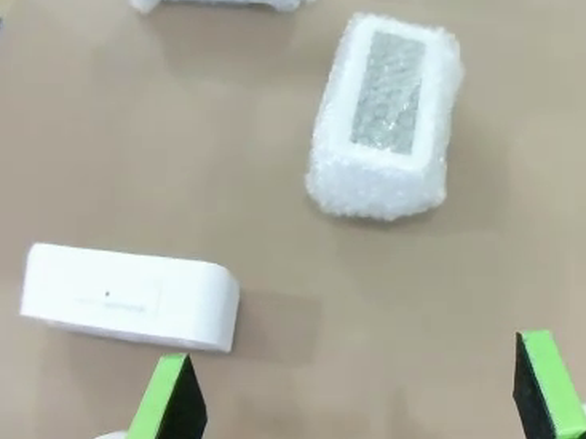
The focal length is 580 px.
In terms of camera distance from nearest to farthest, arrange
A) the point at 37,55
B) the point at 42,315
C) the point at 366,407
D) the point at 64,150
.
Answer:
the point at 42,315 < the point at 366,407 < the point at 64,150 < the point at 37,55

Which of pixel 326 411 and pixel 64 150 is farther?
pixel 64 150

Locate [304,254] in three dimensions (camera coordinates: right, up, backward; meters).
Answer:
(0.008, -0.025, -0.413)

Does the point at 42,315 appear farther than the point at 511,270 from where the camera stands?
No

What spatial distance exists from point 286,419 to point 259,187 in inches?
6.66

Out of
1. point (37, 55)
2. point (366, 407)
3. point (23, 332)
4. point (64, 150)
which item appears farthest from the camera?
point (37, 55)

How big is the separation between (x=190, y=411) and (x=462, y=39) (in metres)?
0.42

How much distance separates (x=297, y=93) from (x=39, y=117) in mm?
228

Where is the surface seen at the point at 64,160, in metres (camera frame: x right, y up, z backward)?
(-0.190, 0.047, -0.455)

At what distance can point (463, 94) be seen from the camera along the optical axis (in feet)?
1.48

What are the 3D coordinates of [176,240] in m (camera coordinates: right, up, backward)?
(-0.086, -0.016, -0.424)

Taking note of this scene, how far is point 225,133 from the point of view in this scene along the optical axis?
453 mm

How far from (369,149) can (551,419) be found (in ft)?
0.89

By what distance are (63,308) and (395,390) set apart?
0.22 meters

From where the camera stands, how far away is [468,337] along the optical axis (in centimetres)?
38.3

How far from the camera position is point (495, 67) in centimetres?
45.7

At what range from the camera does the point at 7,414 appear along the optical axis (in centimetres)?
38.5

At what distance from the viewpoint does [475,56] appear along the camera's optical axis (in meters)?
0.46

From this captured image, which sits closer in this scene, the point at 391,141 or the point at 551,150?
the point at 391,141

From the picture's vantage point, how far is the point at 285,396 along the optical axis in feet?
1.24

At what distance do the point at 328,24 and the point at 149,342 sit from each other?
301 mm

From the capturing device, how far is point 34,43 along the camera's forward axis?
0.50m

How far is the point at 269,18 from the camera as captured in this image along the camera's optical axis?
490 mm
